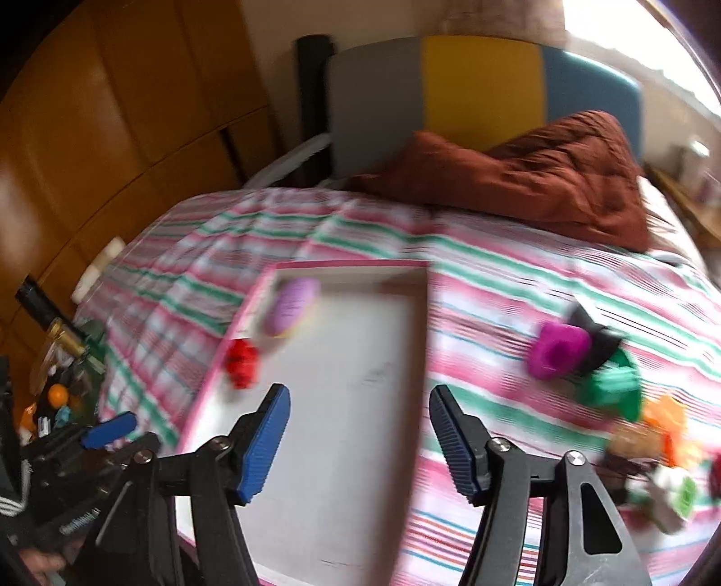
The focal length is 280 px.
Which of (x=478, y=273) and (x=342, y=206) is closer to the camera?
(x=478, y=273)

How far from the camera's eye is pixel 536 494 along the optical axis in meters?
0.060

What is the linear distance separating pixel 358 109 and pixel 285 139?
649 millimetres

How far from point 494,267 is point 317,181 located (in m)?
0.946

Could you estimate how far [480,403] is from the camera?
0.194m

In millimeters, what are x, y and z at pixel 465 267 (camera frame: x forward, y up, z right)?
(287, 53, 118)

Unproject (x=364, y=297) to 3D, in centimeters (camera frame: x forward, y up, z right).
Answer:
(28.0, 1.8, 0.6)

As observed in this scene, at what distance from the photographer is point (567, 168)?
0.297 meters

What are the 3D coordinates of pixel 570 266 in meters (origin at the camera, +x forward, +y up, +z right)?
(0.262, 0.060, 0.258)

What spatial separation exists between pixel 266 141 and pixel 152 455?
4.803 feet

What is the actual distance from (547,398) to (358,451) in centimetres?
15.9

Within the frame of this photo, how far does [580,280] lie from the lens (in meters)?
0.246

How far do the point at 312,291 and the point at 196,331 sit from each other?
16.5 cm

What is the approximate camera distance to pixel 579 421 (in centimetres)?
16.3

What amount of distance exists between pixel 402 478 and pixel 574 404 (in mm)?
158

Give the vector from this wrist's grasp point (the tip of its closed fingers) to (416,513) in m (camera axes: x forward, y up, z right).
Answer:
(0.020, -0.097, 0.038)

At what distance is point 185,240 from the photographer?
1.540ft

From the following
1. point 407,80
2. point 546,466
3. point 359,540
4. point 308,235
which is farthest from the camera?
point 407,80

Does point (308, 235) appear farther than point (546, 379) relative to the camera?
Yes

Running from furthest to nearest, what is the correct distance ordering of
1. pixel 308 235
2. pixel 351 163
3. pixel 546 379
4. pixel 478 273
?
pixel 351 163, pixel 308 235, pixel 478 273, pixel 546 379

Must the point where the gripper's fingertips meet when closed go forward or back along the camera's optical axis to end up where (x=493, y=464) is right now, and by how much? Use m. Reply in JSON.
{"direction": "back", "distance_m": 0.064}

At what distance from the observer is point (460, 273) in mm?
281

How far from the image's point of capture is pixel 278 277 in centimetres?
30.7

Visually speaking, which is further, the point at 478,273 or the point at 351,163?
the point at 351,163

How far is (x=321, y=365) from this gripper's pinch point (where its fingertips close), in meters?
0.113

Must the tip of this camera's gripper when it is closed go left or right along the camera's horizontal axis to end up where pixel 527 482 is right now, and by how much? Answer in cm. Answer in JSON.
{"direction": "right", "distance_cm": 4.3}

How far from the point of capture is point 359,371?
22.7 centimetres
